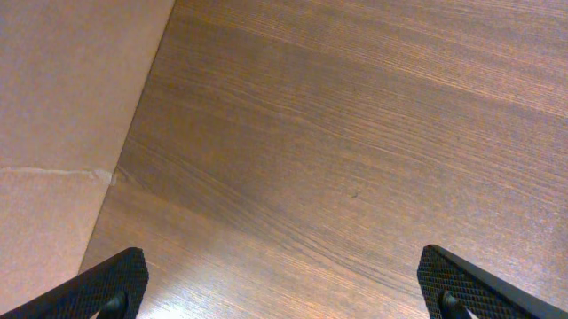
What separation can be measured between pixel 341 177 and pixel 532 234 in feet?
0.76

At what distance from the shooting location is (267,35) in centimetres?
42.1

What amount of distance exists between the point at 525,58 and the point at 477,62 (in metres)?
0.05

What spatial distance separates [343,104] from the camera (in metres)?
0.39

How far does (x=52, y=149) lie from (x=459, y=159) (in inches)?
19.95

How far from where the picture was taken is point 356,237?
14.73 inches

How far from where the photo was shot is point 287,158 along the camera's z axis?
1.312 ft

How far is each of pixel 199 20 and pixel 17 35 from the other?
22.8cm

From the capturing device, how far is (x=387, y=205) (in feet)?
1.21

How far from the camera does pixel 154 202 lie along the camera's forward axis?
0.43 metres

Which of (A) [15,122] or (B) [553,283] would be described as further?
(B) [553,283]

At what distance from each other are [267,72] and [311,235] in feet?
0.78

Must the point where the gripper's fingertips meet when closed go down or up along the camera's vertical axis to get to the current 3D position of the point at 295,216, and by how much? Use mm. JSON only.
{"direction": "down", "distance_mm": 43}

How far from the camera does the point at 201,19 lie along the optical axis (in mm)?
444

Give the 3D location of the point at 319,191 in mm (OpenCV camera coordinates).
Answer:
(45, 42, 388)

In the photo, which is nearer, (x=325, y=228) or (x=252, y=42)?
(x=325, y=228)

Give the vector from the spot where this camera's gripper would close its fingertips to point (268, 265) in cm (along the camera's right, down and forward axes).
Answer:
(-2.2, 11.0, 29.7)

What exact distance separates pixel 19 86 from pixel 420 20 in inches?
18.85

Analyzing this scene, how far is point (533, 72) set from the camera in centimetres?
35.1

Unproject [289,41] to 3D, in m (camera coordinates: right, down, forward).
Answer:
(0.006, -0.171, 0.413)

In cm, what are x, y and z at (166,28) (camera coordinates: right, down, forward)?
(-18.9, -20.9, 45.4)

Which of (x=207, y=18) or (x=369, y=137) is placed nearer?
(x=369, y=137)

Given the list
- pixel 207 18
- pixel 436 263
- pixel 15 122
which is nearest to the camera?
pixel 436 263

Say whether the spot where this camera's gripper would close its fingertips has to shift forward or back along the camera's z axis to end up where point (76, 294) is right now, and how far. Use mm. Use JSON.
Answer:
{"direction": "back", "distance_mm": 30}

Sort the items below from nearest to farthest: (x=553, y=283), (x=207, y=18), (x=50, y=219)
(x=553, y=283) → (x=50, y=219) → (x=207, y=18)

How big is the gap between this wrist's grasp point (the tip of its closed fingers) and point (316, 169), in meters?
0.30

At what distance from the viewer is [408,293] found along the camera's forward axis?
1.171ft
